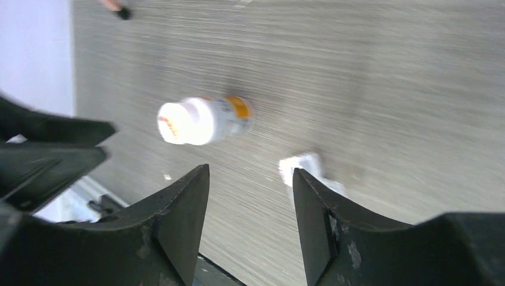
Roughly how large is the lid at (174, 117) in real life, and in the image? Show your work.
Real size: about 3.8 cm
Edge pixels: (174, 103), (174, 143)
Size in the image = 143 - 103 = 40 px
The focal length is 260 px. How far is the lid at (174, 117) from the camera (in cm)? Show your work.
Distance = focal length * real size / size in the image = 260 * 3.8 / 40 = 24.7 cm
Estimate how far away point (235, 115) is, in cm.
28.8
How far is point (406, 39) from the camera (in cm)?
22.1
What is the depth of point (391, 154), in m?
0.24
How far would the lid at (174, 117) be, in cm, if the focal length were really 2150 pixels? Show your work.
Distance = focal length * real size / size in the image = 2150 * 3.8 / 40 = 204.2 cm
